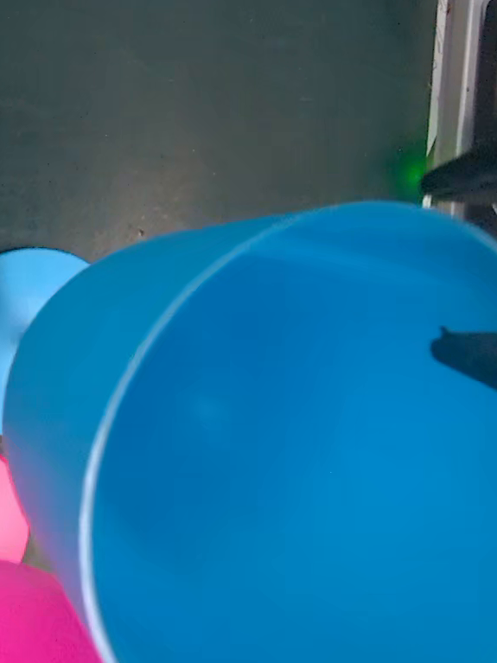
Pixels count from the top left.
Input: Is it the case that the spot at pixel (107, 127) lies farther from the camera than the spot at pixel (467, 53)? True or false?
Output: False.
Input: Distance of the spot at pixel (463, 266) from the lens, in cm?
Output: 10.9 centimeters.
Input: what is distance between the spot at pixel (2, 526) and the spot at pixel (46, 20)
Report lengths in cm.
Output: 20.7 centimeters.
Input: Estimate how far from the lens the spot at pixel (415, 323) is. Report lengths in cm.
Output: 13.0 centimeters.
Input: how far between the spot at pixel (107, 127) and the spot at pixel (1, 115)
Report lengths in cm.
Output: 4.3 centimeters.
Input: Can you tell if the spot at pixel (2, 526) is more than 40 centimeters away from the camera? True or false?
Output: False.
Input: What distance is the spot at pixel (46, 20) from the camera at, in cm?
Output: 22.0 centimeters.
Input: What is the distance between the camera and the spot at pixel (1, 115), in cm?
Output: 21.4 centimeters.
